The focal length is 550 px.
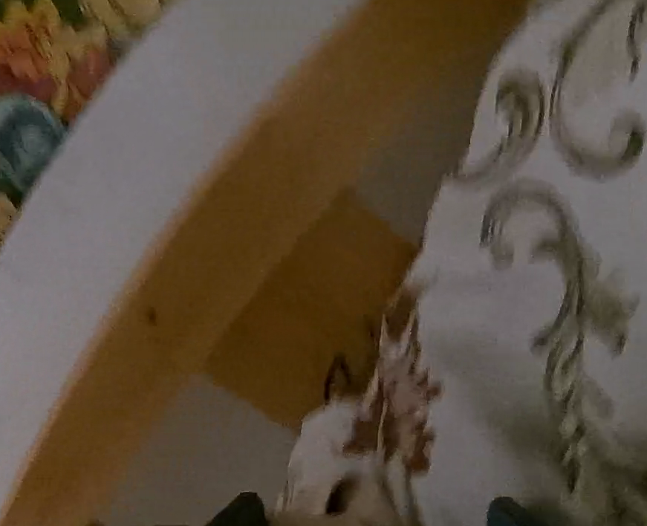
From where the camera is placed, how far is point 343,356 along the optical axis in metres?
0.285

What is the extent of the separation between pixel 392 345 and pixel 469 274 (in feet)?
0.177

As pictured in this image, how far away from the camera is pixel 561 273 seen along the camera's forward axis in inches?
5.98

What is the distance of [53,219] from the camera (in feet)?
1.029

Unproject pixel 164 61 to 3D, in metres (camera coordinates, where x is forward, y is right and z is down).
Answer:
(0.302, -0.093, -0.120)

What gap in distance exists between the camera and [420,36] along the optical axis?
0.249 m

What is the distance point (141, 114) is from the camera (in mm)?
307

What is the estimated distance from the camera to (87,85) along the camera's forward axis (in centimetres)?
30.0

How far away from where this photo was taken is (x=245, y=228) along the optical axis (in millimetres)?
266

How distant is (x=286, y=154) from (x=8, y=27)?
20.5cm

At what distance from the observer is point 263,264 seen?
27.1cm

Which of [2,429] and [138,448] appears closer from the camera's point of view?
[138,448]

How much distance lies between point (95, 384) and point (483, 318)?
0.676 feet

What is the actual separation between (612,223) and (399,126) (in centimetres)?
13.8

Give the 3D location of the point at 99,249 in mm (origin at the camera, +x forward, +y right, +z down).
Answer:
(322, -137, -12)

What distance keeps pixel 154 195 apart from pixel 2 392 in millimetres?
174

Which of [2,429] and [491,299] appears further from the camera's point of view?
[2,429]

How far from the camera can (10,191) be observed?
0.307 m

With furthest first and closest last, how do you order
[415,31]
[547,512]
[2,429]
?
[2,429], [415,31], [547,512]

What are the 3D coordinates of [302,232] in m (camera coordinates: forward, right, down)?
(0.269, -0.010, -0.015)

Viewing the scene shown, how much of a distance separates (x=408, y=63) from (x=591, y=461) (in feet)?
0.640

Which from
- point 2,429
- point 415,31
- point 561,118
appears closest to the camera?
point 561,118
